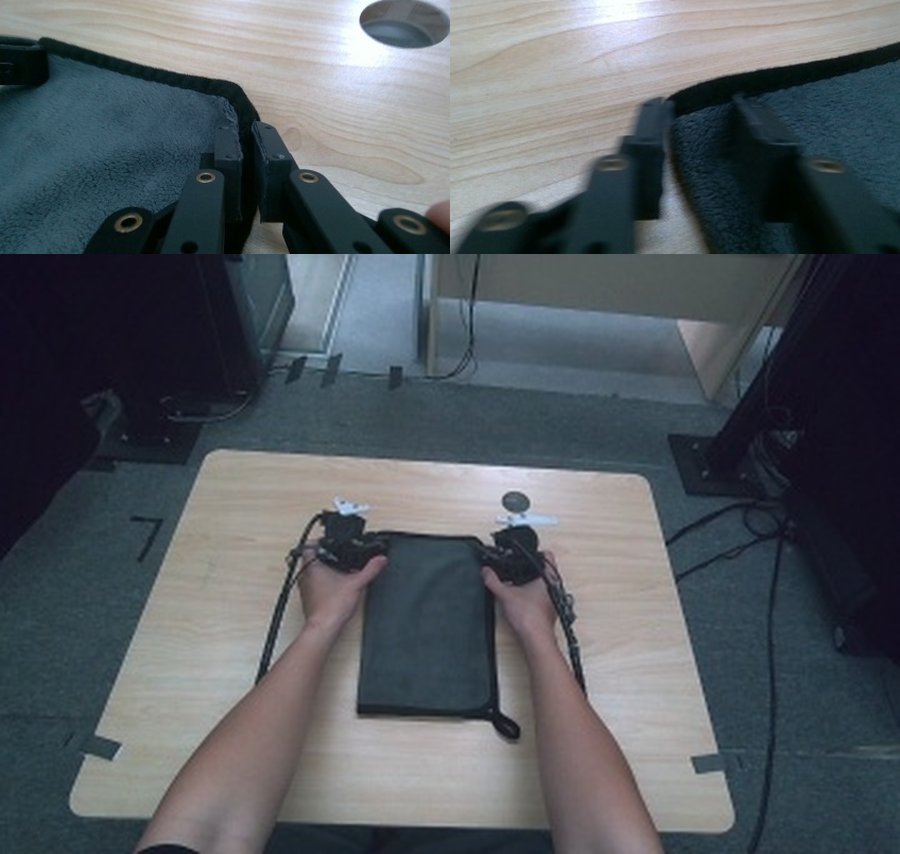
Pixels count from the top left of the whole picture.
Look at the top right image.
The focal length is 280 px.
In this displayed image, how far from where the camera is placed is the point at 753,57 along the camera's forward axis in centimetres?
14.8

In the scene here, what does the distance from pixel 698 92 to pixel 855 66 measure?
10.0 cm

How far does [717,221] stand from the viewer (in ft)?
0.287

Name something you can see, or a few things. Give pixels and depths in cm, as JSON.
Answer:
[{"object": "cloth", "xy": [850, 111], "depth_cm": 12.7}]

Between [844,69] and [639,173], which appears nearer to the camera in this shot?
[639,173]

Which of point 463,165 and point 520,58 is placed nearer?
point 463,165

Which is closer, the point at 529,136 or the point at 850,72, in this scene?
the point at 529,136

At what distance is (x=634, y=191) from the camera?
67mm

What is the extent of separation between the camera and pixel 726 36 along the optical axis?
0.152m

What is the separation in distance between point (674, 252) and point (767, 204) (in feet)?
0.125

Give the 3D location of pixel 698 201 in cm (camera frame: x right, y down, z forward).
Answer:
(0.8, 2.4, 9.0)

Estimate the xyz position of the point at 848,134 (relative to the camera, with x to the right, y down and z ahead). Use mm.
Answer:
(72, 3, 117)

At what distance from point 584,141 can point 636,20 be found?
74 mm

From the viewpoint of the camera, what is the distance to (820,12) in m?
0.177

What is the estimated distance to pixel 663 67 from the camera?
13.5 centimetres

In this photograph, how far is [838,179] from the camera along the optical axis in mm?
66

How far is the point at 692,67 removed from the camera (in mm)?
138

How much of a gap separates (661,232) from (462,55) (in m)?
0.113
